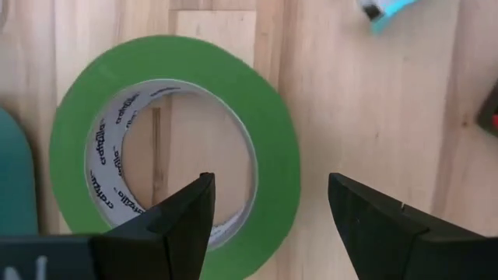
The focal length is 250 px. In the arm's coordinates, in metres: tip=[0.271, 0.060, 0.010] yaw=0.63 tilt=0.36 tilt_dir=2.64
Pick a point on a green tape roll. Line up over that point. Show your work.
Green tape roll: pixel (175, 148)
Going straight down, the gripper lands at: (274, 186)
Error right in the picture: about -0.055 m
Error up in the picture: about 0.015 m
Picture right, in the arm's axes = (cos(yaw), sin(yaw)) = (cos(0.63), sin(0.63)) = (0.808, 0.589)
Picture up, in the arm's axes = (-sin(yaw), cos(yaw)) = (-0.589, 0.808)
Move = error right * picture right + error up * picture up = -0.055 * (0.808, 0.589) + 0.015 * (-0.589, 0.808) = (-0.053, -0.020) m
Goal = tip + move = (0.271, 0.060) + (-0.053, -0.020) = (0.218, 0.040) m
Distance to move = sqrt((-0.053)^2 + (-0.020)^2) = 0.057 m
Lined up already (within 0.02 m)? 0.057 >= 0.02, so no
